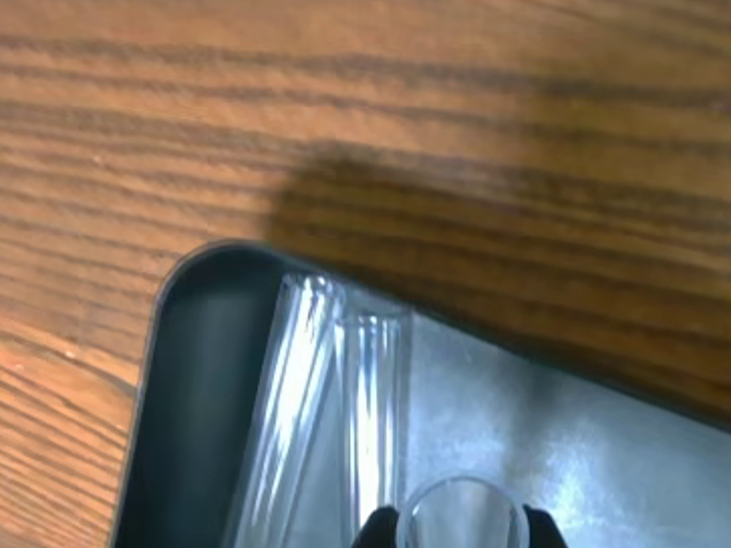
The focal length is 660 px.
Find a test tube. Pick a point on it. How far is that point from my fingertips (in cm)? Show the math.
Where the fingertips would meet: pixel (469, 542), depth ≈ 9.8 cm
Test tube: pixel (301, 333), depth ≈ 17.3 cm
Ahead = object depth − fingertip depth = 17.3 − 9.8 = 7.5 cm
Right of the fingertips ≈ -4.4 cm
Down from the fingertips ≈ -3.3 cm
Distance = √(ahead² + right² + down²) = √(7.5² + (-4.4)² + (-3.3)²) = 9.3 cm
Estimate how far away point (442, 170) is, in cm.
16.7
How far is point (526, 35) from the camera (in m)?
0.159
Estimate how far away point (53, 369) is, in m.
0.206
